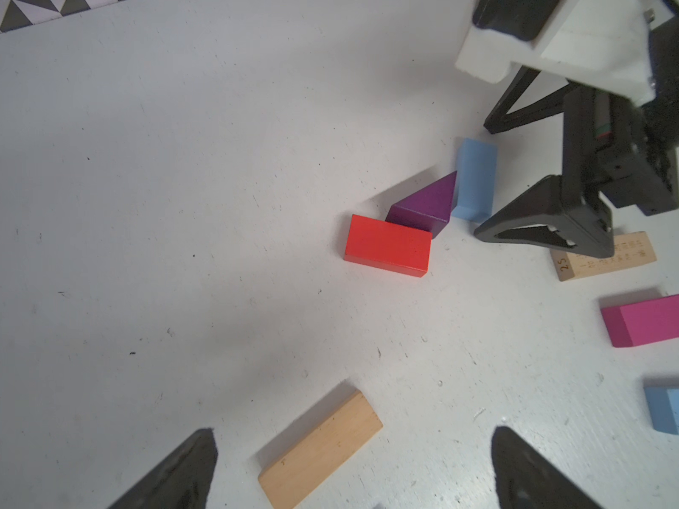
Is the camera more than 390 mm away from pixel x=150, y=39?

No

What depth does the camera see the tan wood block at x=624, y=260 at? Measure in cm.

About 22.8 cm

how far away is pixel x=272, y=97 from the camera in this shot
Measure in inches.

About 9.8 in

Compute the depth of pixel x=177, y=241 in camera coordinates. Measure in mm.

About 202 mm

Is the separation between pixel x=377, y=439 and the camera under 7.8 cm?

No

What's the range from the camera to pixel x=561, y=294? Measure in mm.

About 221 mm

